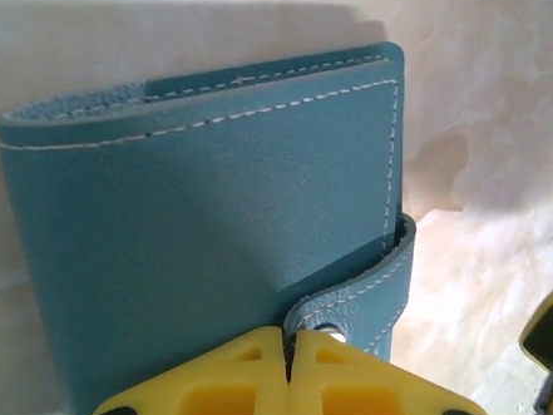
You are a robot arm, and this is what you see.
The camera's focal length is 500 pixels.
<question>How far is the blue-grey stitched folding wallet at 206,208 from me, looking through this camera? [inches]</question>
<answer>3.0 inches.</answer>
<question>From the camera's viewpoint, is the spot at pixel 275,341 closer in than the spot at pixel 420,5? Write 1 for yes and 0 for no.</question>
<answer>1</answer>
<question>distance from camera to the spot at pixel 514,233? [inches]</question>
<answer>7.3 inches.</answer>
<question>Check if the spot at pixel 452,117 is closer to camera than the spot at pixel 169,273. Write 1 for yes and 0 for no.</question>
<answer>0</answer>
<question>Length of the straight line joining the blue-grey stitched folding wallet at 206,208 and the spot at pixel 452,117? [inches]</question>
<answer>3.5 inches.</answer>
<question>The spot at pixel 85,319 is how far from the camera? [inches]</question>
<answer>2.9 inches.</answer>
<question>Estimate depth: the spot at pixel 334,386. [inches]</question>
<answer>2.8 inches.</answer>
